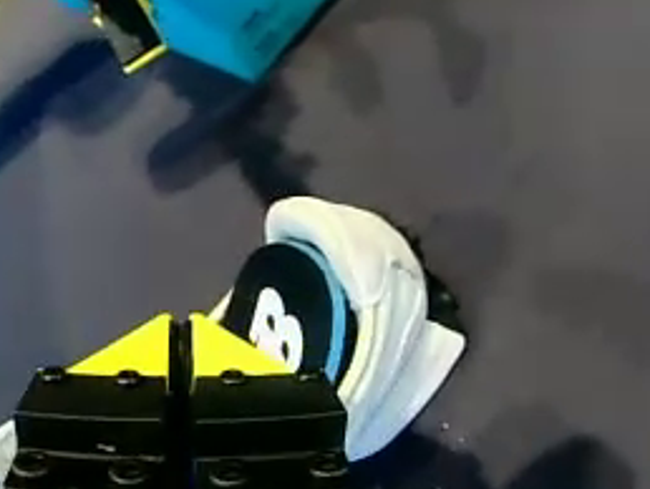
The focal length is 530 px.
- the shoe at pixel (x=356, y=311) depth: 7.3 inches.
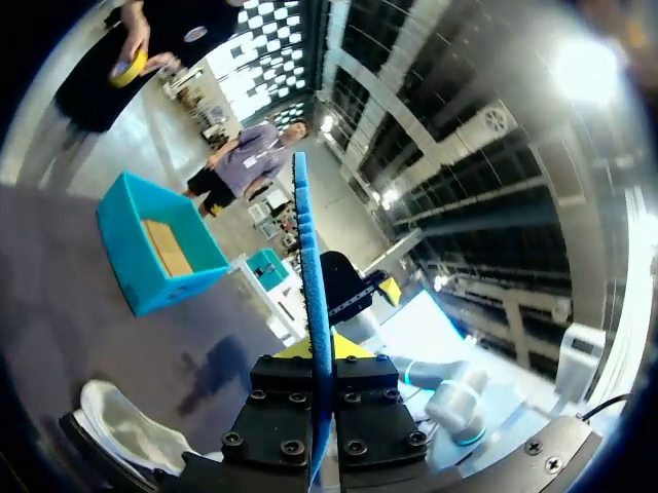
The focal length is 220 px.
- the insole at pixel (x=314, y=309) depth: 3.5 inches.
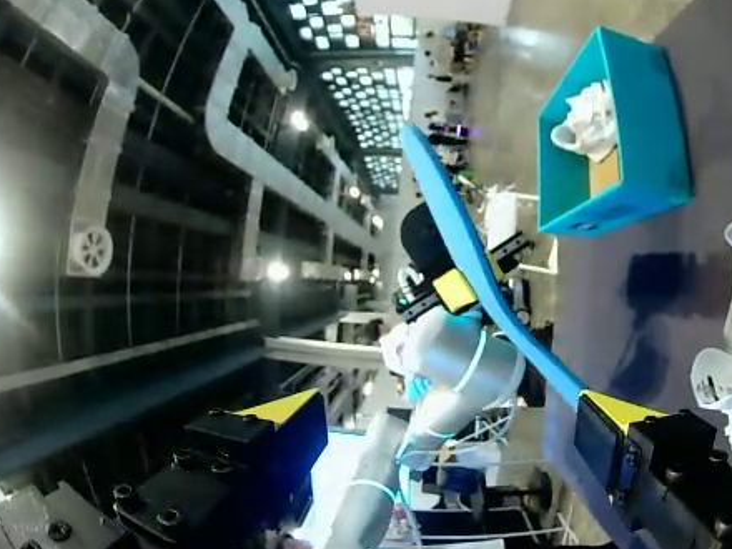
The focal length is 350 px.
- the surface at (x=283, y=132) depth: 282.7 inches.
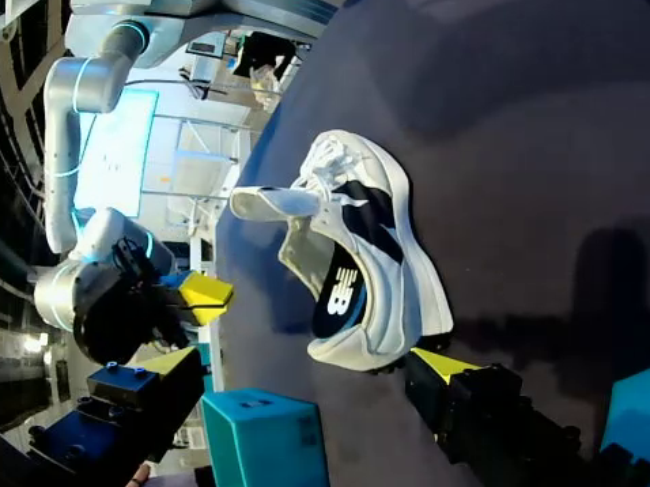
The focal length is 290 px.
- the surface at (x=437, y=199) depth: 10.4 inches.
